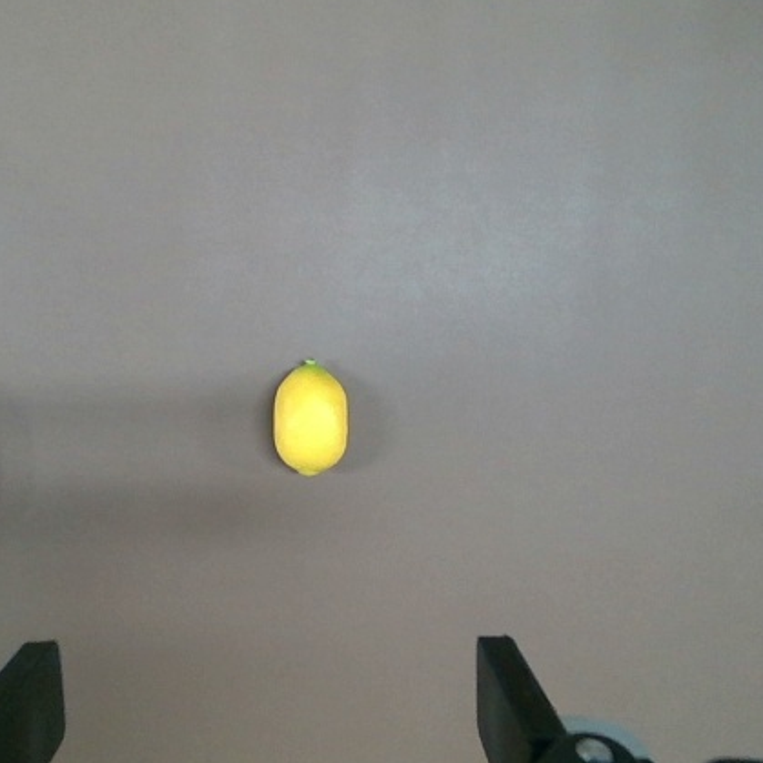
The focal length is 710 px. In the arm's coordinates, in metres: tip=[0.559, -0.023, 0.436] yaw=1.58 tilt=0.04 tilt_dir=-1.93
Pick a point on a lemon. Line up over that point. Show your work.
Lemon: at (314, 417)
Going straight down, the gripper lands at: (317, 418)
Gap right in the picture ≈ -0.002 m
Gap up in the picture ≈ 0.001 m
Picture right, in the arm's axes = (cos(yaw), sin(yaw)) = (cos(1.58), sin(1.58)) = (-0.009, 1.000)
Picture up, in the arm's axes = (-sin(yaw), cos(yaw)) = (-1.000, -0.009)
Move = gap right × picture right + gap up × picture up = -0.002 × (-0.009, 1.000) + 0.001 × (-1.000, -0.009) = (-0.001, -0.002) m
New position = tip + move = (0.559, -0.023) + (-0.001, -0.002) = (0.558, -0.025) m
Distance to move = √((-0.001)² + (-0.002)²) = 0.002 m
Lined up to begin with (within 0.02 m)? 0.002 < 0.02, so yes
